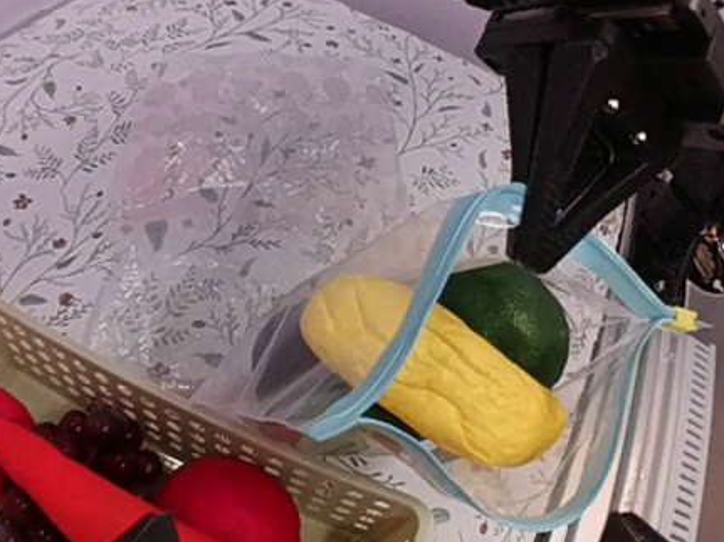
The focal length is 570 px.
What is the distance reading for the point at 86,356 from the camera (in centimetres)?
27.5

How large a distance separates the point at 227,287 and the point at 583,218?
11.28 inches

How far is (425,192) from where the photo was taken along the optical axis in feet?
1.720

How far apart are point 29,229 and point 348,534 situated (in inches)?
13.05

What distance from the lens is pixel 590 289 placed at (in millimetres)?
237

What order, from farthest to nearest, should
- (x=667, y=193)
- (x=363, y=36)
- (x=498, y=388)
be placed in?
(x=363, y=36), (x=667, y=193), (x=498, y=388)

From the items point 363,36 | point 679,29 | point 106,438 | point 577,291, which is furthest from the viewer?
point 363,36

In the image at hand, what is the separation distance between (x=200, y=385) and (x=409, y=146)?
0.318 m

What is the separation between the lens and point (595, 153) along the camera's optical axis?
0.208 meters

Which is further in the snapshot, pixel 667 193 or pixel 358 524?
pixel 667 193

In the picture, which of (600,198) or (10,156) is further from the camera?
(10,156)

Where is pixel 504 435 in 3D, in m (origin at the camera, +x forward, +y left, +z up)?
(0.210, -0.055, -0.064)

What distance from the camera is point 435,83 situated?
0.644 meters

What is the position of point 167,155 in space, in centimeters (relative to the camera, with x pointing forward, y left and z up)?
(48.2, 17.3, 10.2)

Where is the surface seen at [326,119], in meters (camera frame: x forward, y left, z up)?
(0.556, 0.036, 0.150)

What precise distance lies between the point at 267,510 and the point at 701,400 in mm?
399

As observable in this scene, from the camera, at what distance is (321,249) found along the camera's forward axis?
0.458 metres

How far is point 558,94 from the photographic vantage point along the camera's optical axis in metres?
0.177

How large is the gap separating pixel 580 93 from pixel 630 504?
1.107 ft

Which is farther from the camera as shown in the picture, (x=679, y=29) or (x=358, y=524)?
(x=358, y=524)

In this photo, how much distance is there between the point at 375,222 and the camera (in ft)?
1.601

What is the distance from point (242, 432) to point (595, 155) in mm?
206

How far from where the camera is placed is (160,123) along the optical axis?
505 millimetres
